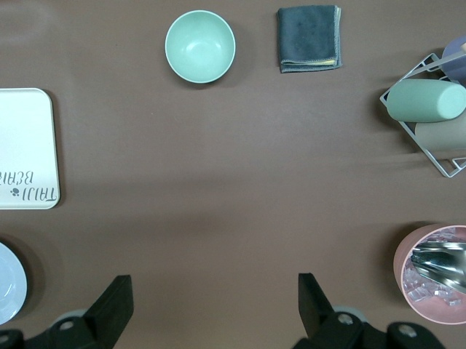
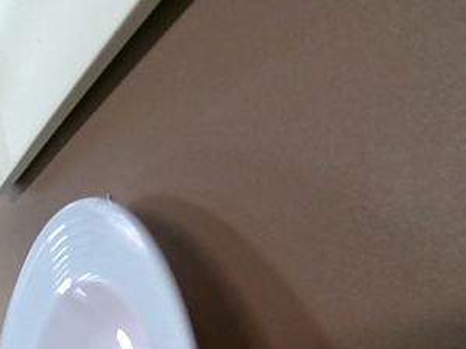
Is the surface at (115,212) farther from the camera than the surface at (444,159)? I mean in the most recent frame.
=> Yep.
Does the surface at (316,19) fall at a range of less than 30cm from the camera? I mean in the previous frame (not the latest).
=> Nope.
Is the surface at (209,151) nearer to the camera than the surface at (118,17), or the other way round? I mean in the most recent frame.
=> The surface at (209,151).
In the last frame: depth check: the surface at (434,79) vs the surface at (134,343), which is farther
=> The surface at (134,343).
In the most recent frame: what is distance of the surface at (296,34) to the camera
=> Approximately 15.7cm.
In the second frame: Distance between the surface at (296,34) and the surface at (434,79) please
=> Approximately 4.5cm.
